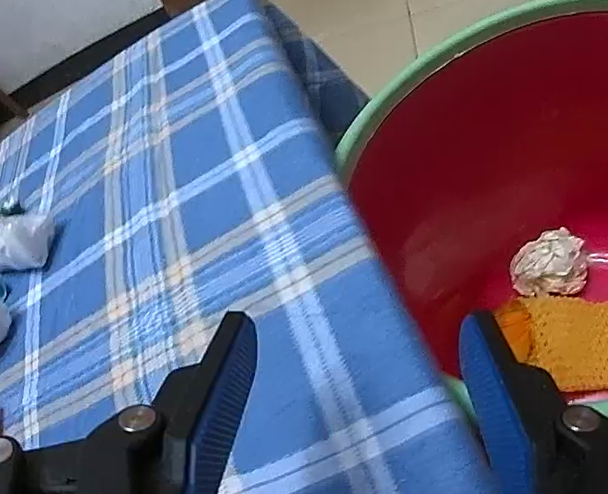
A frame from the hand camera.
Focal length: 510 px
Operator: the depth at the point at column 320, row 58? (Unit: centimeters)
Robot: 48.8cm
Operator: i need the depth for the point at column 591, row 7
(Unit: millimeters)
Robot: 234mm
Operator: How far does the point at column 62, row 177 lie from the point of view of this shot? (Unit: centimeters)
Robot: 33.6cm
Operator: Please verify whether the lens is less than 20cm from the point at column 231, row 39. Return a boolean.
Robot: false
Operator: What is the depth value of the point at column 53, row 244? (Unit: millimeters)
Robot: 289mm
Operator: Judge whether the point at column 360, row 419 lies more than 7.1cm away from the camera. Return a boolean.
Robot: true
